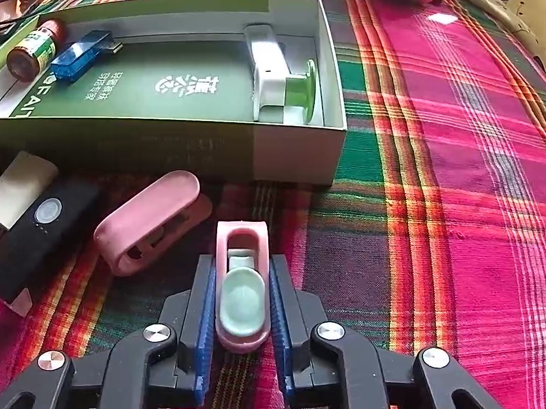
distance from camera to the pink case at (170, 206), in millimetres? I'd say 126 millimetres.
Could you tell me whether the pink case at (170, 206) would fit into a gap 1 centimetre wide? no
